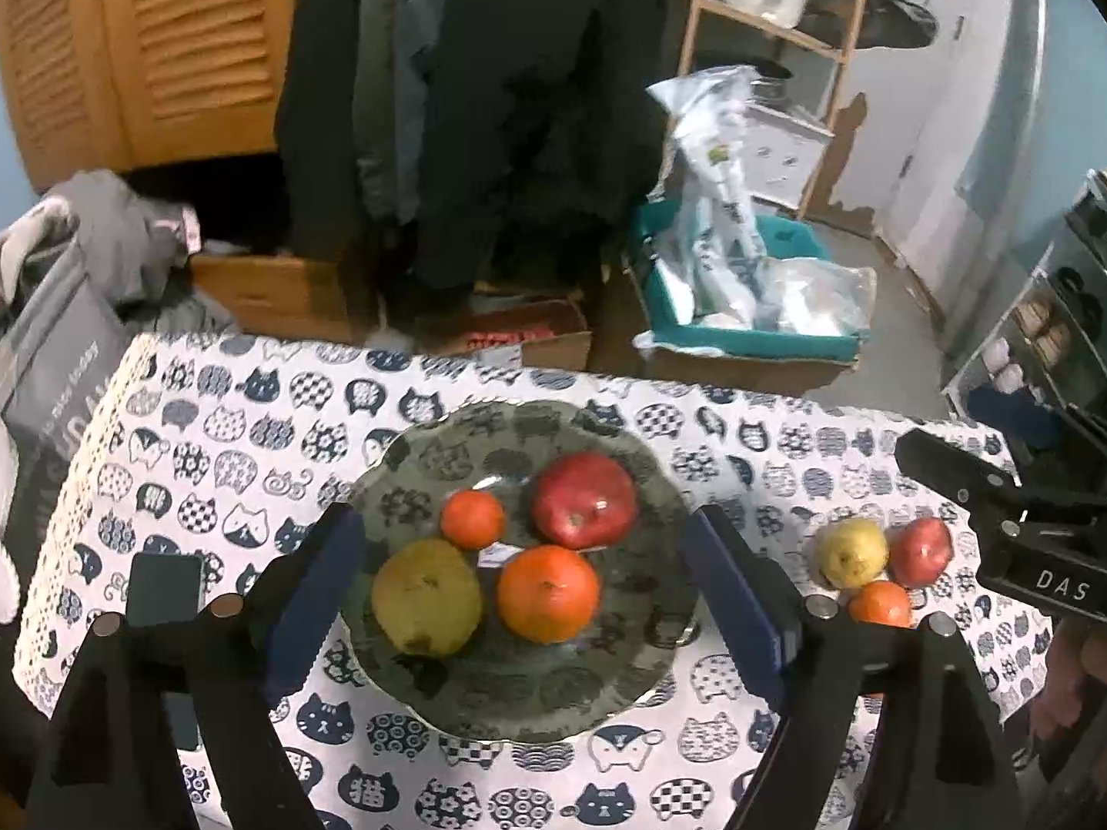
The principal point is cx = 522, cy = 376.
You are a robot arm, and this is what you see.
in camera coordinates (x right, y down, z forward), what is the position of the green pear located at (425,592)? use cm.
(-5.7, 12.5, 25.6)

I need the 3D location of the small red apple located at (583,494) in the camera's coordinate frame (x right, y down, z forward). What is it in cm?
(3.9, 7.3, 29.5)

